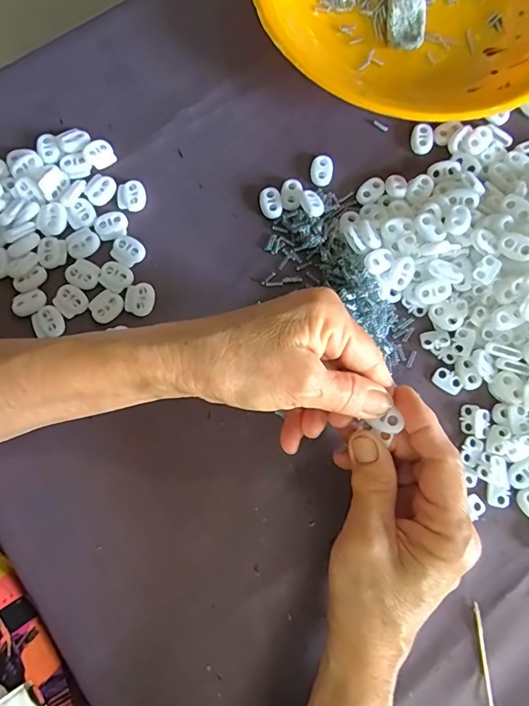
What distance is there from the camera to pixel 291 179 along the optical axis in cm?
32.2

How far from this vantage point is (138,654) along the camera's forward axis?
0.263 m

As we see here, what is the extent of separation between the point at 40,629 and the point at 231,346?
21.9 centimetres

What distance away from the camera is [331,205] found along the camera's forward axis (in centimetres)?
32.0

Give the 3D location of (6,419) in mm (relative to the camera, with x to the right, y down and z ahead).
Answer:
(-135, 35, 241)

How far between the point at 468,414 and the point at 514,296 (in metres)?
0.078

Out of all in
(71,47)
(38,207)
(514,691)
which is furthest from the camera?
(71,47)

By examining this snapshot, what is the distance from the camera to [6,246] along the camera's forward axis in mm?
311

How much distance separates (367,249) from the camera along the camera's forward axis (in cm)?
30.1

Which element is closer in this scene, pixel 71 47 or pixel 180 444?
pixel 180 444

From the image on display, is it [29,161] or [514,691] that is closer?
[514,691]

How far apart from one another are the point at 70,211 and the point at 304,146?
0.172 m

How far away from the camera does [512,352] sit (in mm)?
287

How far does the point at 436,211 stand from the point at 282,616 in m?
0.268

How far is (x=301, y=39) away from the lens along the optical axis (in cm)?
32.8

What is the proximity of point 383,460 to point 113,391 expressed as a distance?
0.139 metres

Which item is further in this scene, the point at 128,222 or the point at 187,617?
the point at 128,222

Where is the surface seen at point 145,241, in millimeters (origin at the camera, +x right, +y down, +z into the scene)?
(-82, -77, 319)

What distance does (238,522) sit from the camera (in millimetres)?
281

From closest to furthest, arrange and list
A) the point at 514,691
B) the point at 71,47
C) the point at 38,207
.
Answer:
the point at 514,691
the point at 38,207
the point at 71,47

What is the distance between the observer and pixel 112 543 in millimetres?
279

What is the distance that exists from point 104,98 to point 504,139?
293mm

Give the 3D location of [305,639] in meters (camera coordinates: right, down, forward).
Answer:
(0.024, 0.166, 0.267)
